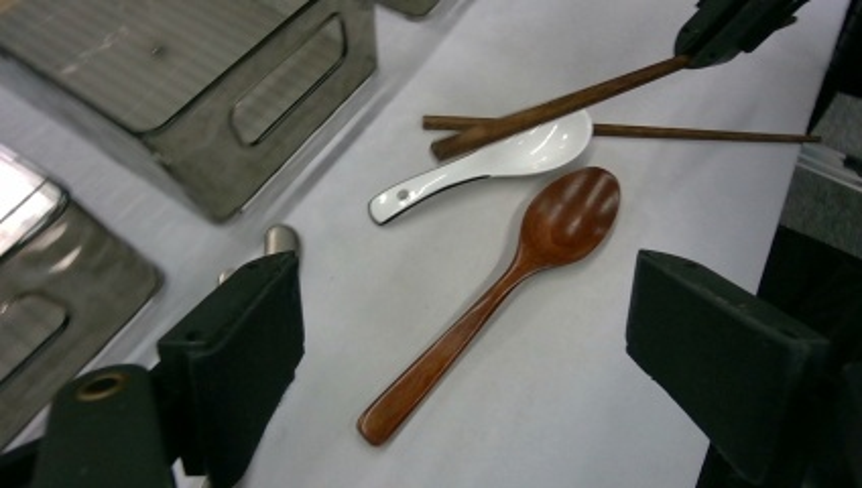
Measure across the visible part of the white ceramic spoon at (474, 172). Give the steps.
Real span ≈ 13.0 cm
Opposite edges: (371, 210), (589, 132)
Span in pixels = √((589 − 371)² + (210 − 132)²) = 232 px
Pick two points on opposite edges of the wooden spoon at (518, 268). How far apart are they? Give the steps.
Real span ≈ 18.0 cm
Opposite edges: (358, 429), (611, 176)
Span in pixels = √((611 − 358)² + (429 − 176)²) = 358 px
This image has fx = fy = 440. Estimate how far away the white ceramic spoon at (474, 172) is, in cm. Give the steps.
Distance from the camera = focal length × real span ÷ span in pixels = 440 × 13.0 ÷ 232 = 24.7 cm
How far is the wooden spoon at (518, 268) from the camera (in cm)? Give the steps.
Distance from the camera = focal length × real span ÷ span in pixels = 440 × 18.0 ÷ 358 = 22.1 cm
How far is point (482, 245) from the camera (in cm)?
23.9
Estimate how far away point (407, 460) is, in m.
0.193
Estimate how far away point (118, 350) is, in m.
0.208
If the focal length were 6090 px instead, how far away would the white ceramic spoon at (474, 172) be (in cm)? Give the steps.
Distance from the camera = focal length × real span ÷ span in pixels = 6090 × 13.0 ÷ 232 = 341.2 cm
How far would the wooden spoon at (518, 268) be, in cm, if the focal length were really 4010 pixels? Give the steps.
Distance from the camera = focal length × real span ÷ span in pixels = 4010 × 18.0 ÷ 358 = 201.6 cm
